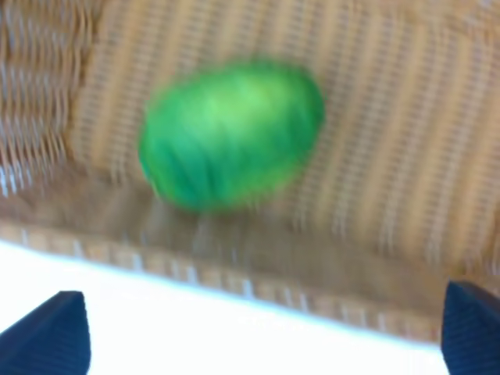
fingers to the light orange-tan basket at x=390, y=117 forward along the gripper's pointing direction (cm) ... 15.0
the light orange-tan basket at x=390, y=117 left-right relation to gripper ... right
